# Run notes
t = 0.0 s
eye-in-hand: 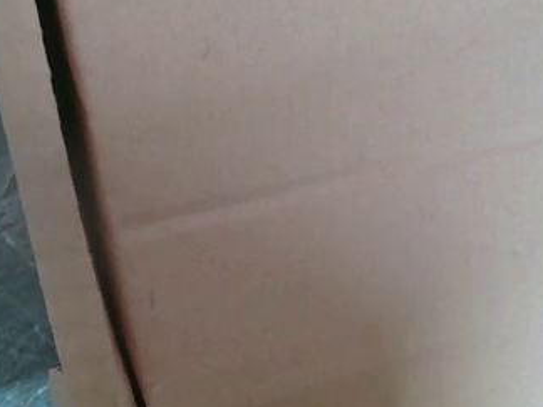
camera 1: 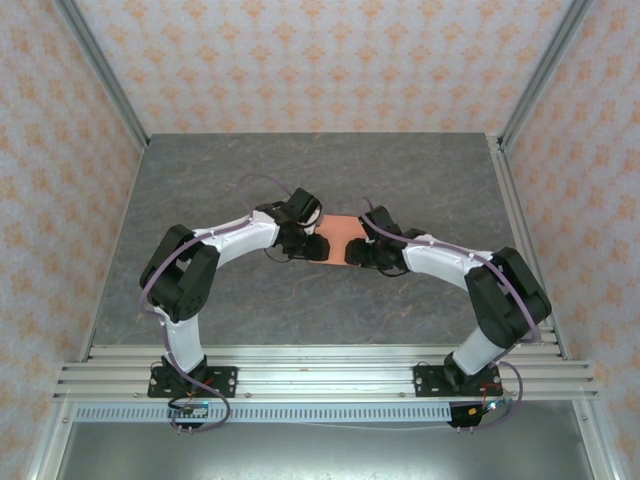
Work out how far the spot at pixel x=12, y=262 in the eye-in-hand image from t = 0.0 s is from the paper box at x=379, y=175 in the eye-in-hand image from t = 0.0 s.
Approximately 6.1 cm
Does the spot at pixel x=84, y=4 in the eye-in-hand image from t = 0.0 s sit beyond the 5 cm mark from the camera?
Yes
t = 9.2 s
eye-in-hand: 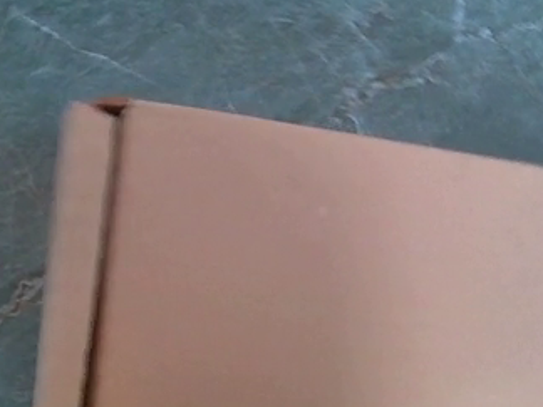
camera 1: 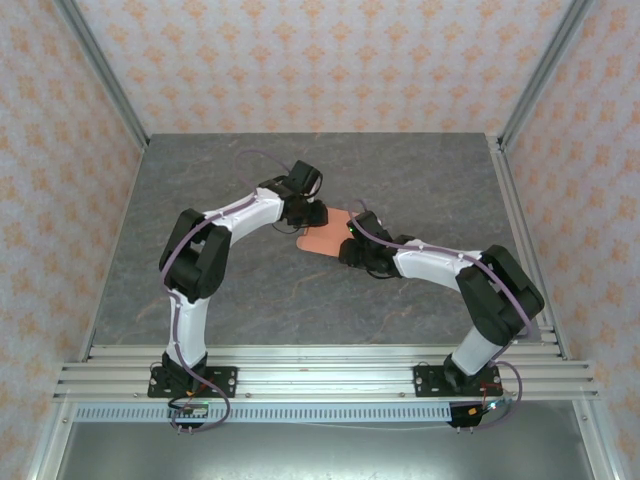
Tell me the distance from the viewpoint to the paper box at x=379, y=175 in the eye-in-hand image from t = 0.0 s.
Approximately 8.5 cm
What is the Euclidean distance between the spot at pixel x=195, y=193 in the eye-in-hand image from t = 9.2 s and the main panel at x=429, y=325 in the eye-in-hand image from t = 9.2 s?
Approximately 5.2 cm
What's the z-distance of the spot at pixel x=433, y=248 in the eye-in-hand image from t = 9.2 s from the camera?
Approximately 12.7 cm
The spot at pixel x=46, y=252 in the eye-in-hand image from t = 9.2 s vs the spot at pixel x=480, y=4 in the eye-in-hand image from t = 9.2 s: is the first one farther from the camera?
No
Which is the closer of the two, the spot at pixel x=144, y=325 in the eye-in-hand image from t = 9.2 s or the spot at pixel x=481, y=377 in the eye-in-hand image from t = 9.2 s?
The spot at pixel x=144, y=325 in the eye-in-hand image from t = 9.2 s
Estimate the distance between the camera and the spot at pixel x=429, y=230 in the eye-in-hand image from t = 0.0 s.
Approximately 9.0 cm
